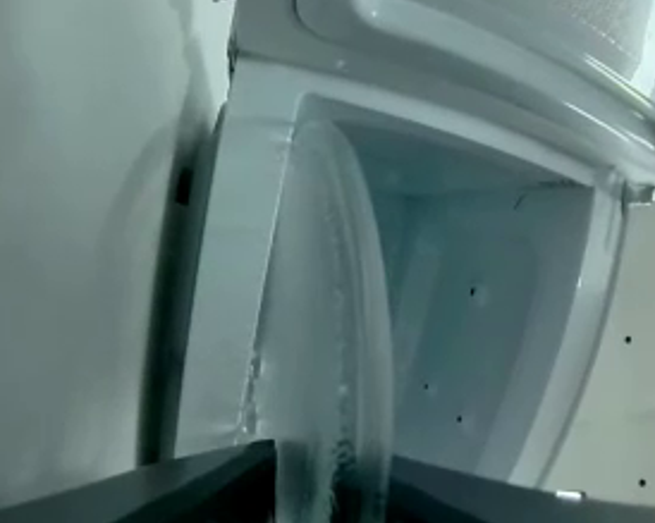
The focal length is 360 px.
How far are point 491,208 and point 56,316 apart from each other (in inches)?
11.69

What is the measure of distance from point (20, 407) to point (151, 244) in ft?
0.256

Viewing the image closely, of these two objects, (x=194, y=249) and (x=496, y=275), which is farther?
(x=496, y=275)

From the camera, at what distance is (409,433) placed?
368 mm

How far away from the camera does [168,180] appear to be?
0.143 m

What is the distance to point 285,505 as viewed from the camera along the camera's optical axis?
0.102 metres

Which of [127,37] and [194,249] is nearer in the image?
[127,37]

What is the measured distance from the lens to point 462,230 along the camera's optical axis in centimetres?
33.6

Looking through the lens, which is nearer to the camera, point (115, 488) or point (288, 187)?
point (115, 488)

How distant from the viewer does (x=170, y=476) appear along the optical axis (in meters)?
0.077

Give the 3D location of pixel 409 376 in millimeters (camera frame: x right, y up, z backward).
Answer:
(93, -128, -392)

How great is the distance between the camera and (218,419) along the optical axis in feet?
0.490

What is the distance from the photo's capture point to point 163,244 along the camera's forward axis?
0.149 metres

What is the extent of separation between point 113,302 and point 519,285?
0.818 feet

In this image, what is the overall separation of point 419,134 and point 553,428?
0.196 metres

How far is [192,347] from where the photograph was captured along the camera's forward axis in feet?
0.468

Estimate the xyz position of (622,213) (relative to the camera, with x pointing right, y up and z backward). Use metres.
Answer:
(0.181, 0.029, -0.189)

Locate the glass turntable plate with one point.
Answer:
[331,366]
